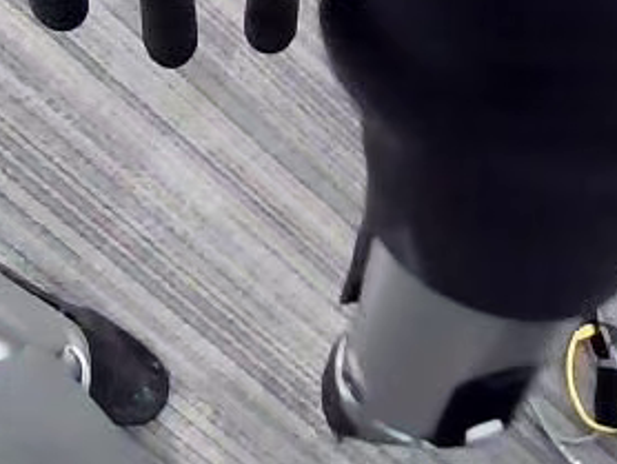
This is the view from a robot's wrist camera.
The camera depth at the spot at pixel [444, 418] is 5 in.
The spot at pixel [405, 283] has a depth from the camera of 4 in.
Between the spot at pixel [584, 94] and the spot at pixel [67, 220], the one closer to the camera is the spot at pixel [584, 94].
The camera is separated from the spot at pixel [476, 207] by 3 in.
The depth of the spot at pixel [420, 263] is 4 in.
Measured point to point, the spot at pixel [444, 418] and the spot at pixel [498, 56] are 3 in apart.
